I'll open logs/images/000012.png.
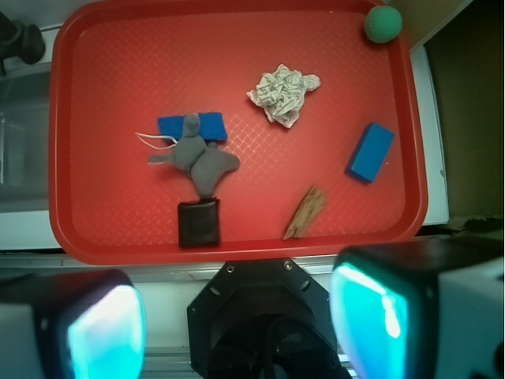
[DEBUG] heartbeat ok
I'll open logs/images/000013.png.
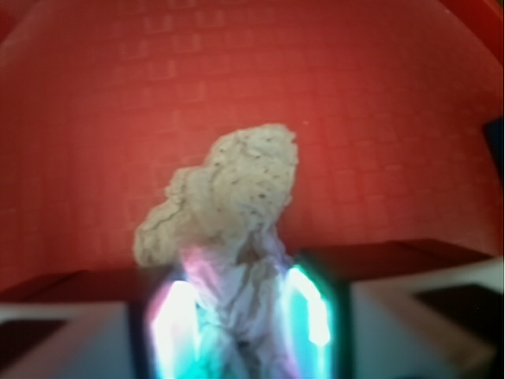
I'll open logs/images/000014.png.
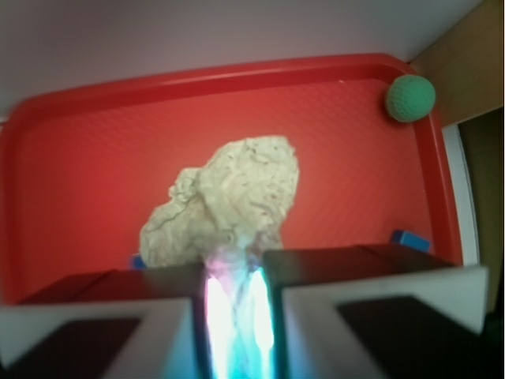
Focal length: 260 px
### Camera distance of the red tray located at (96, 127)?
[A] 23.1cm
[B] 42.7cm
A

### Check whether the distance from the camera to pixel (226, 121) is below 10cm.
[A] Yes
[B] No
B

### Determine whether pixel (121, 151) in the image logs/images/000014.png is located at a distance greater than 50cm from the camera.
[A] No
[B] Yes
A

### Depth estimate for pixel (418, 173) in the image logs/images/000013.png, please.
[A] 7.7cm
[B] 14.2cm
A

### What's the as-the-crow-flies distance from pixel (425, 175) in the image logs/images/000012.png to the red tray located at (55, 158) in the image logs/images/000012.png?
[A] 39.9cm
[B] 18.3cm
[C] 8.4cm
A

